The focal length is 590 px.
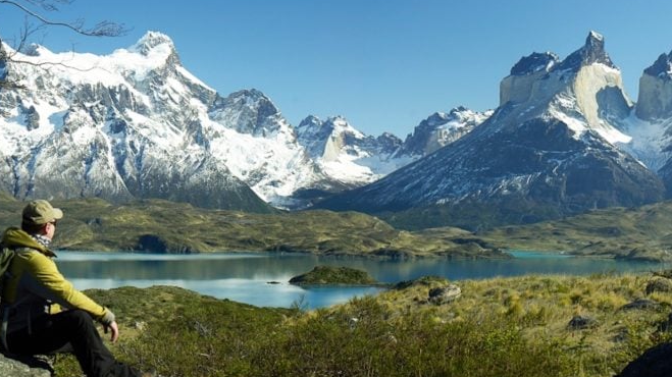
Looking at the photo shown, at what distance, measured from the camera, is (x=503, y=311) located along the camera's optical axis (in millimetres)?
22368

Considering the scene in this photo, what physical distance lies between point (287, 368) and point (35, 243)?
5.15 meters

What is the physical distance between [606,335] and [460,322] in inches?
202

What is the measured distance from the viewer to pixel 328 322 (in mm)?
13009

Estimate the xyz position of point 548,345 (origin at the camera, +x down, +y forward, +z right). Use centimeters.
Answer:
(350, 1319, 469)

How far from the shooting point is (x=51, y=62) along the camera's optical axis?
921cm

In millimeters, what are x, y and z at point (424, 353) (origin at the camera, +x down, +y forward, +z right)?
(3235, 11571, 1732)

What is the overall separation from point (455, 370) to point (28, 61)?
9139 mm

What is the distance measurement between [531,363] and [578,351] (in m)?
3.64

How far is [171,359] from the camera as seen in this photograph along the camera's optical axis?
11073 mm

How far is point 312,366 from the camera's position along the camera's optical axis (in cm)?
1078

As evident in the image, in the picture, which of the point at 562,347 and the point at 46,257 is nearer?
the point at 46,257

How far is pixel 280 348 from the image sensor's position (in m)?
11.2

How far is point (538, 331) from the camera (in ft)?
58.1

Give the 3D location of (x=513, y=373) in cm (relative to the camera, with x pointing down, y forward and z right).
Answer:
(359, 1148, 343)

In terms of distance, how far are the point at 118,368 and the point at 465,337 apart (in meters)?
7.55

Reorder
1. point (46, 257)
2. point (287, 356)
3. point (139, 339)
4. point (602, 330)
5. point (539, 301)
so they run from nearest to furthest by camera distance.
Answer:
1. point (46, 257)
2. point (287, 356)
3. point (139, 339)
4. point (602, 330)
5. point (539, 301)

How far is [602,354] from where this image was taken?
566 inches

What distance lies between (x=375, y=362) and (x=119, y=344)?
6.00m

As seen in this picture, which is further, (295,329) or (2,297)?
(295,329)

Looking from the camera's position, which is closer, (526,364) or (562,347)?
(526,364)

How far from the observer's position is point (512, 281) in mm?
30554

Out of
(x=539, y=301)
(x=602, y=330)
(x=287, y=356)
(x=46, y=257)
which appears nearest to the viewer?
(x=46, y=257)
